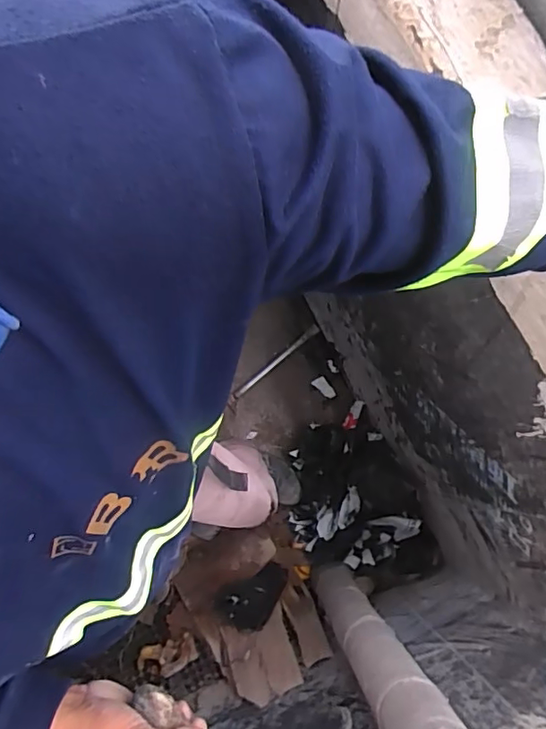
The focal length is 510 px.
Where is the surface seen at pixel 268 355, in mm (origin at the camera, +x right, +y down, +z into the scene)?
(-15, -26, 1537)

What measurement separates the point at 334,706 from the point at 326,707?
1.8cm

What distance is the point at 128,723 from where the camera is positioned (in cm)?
41.1

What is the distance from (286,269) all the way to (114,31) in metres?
0.106

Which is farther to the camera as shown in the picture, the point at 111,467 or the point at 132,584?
the point at 132,584

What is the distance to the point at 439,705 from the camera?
61.5 cm

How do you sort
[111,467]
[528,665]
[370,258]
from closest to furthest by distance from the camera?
[370,258], [111,467], [528,665]

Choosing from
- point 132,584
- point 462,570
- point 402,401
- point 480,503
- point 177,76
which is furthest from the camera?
point 462,570

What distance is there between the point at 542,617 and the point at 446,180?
3.224 feet

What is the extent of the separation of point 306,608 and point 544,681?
743mm

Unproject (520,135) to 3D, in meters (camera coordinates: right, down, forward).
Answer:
(0.111, -0.103, 0.230)

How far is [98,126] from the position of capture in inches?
5.91

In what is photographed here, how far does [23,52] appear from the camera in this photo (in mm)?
143

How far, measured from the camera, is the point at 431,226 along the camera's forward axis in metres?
0.224

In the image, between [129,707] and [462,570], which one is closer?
[129,707]

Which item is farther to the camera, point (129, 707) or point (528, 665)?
point (528, 665)

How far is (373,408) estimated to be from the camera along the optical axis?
1419 mm

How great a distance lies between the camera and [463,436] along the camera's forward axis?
90.8 cm

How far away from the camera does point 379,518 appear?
4.442 feet

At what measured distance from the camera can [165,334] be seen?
20.6cm

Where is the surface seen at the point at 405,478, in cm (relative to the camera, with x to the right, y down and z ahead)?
(33.5, 29.0, 130.0)

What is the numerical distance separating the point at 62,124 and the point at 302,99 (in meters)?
0.081

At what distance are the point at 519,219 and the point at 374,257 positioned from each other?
6.8 cm
